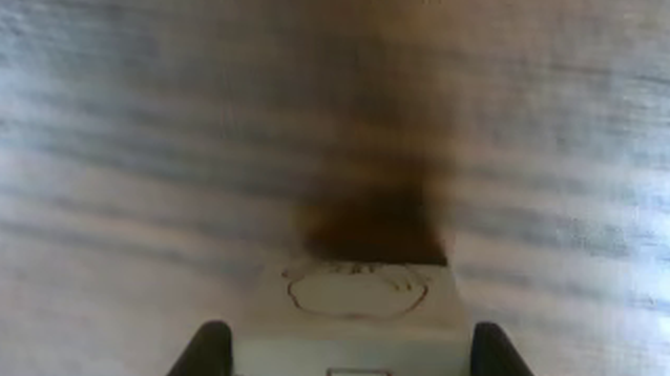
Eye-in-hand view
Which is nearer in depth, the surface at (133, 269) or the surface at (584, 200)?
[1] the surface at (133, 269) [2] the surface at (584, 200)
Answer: [2]
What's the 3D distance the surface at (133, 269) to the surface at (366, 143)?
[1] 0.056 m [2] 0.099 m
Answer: [1]
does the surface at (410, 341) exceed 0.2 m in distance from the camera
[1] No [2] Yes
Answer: [1]
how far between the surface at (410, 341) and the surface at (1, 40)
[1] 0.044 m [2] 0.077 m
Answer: [2]
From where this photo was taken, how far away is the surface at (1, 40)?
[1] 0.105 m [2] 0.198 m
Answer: [1]
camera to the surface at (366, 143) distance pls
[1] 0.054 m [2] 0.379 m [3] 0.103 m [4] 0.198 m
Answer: [3]
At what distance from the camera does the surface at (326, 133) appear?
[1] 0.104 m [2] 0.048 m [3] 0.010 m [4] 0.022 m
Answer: [1]
